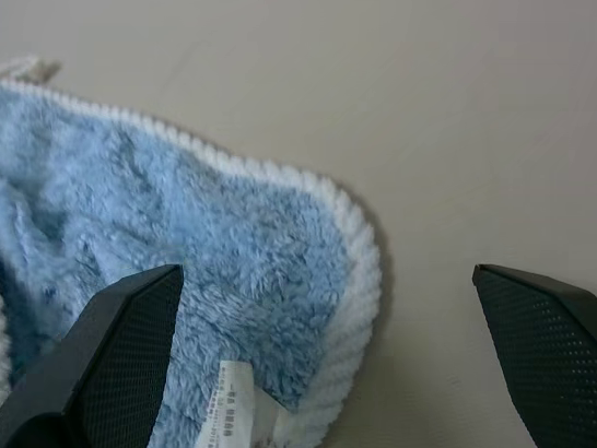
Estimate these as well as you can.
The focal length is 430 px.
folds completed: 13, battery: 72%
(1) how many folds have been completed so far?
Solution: 13 folds
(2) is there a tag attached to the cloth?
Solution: yes, there's a small printed tag on it.
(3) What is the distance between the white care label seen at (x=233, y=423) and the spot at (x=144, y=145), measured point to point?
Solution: 10 centimeters.
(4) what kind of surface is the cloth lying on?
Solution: it's lying on a plain, smooth greyish-beige surface.
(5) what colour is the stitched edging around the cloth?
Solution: white
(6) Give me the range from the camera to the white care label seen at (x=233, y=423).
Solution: 10 centimeters.
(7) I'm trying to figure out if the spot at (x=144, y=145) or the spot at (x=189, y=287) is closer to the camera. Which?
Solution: The spot at (x=189, y=287).
